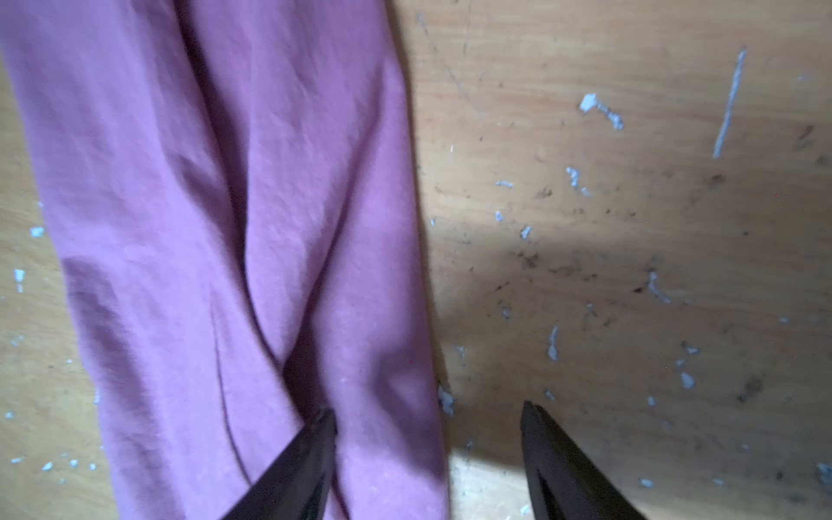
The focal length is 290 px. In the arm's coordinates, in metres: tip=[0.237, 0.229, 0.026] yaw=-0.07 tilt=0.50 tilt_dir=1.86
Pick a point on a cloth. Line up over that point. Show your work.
Cloth: at (215, 120)
Spot straight below the gripper: (427, 402)
Error right in the picture ≈ -0.082 m
Error up in the picture ≈ 0.100 m
Picture right, in the arm's axes = (cos(yaw), sin(yaw)) = (cos(-0.07), sin(-0.07)) = (0.998, -0.070)
Picture up, in the arm's axes = (-sin(yaw), cos(yaw)) = (0.070, 0.998)
Move = error right × picture right + error up × picture up = -0.082 × (0.998, -0.070) + 0.100 × (0.070, 0.998) = (-0.075, 0.106) m
Target = tip + move = (0.237, 0.229) + (-0.075, 0.106) = (0.162, 0.335) m
Length of the move = √((-0.075)² + 0.106²) = 0.130 m
Lined up before the move (within 0.02 m)? 0.130 ≥ 0.02, so no
